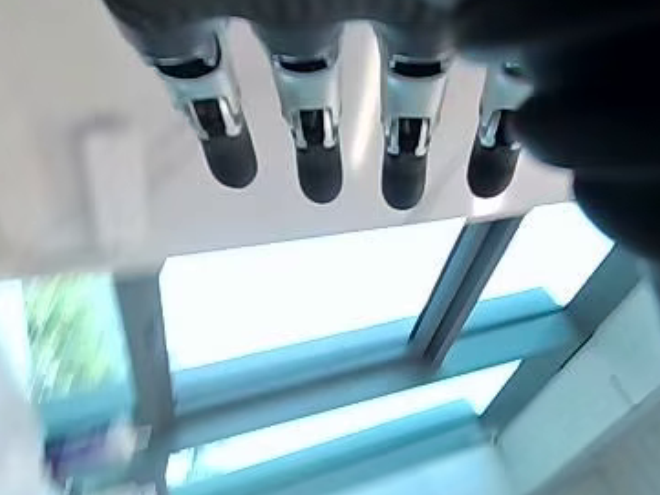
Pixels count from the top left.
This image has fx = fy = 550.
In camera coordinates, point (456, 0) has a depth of 0.064 metres.
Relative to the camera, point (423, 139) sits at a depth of 0.199 metres.
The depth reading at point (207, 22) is 0.091 metres.
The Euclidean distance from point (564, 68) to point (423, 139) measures 0.142 metres.
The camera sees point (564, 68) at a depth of 0.059 metres.
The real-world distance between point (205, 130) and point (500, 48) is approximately 0.121 metres.
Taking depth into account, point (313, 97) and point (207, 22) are 0.072 metres apart.
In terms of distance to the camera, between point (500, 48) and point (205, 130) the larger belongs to point (205, 130).
